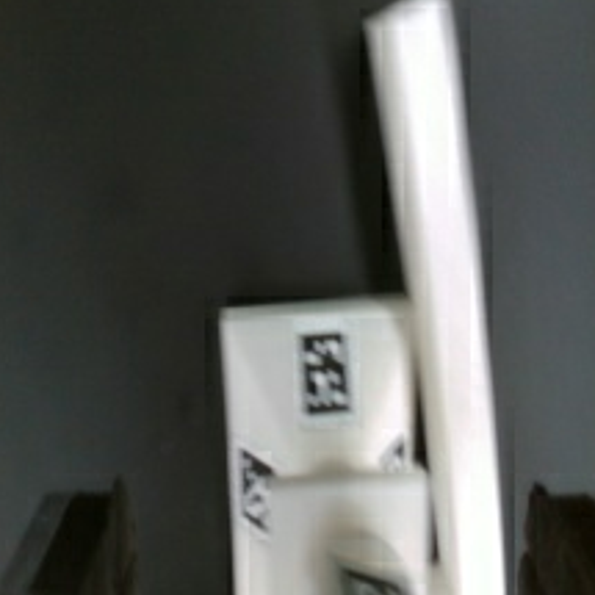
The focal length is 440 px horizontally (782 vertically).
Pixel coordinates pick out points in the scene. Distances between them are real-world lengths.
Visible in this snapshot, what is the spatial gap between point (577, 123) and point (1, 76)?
0.245 m

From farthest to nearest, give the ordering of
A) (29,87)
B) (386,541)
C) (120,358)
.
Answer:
1. (120,358)
2. (29,87)
3. (386,541)

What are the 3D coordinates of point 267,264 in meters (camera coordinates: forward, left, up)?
(0.196, 0.014, 0.008)

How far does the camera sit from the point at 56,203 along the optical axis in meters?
0.184

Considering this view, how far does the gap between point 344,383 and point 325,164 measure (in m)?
0.054

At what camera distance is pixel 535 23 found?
0.188 m

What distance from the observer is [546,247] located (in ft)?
0.673

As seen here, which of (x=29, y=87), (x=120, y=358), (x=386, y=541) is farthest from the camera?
(x=120, y=358)

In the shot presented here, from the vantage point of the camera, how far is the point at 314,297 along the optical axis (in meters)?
0.200

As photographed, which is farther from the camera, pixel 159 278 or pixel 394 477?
pixel 159 278

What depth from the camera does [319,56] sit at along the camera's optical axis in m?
0.183

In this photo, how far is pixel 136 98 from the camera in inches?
7.10

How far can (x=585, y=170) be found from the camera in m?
0.201

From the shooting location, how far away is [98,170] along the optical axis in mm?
183

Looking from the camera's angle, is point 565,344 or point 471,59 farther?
point 565,344

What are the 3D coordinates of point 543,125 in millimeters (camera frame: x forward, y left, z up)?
(196, -110, 43)

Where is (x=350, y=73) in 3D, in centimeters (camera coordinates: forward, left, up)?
(18.5, -2.2, 5.4)

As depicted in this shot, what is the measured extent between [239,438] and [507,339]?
0.130 metres

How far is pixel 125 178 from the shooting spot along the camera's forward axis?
0.607 ft

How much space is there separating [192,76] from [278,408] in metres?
0.086

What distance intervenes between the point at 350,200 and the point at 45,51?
12.9 cm

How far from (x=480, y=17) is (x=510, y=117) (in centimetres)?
2.9
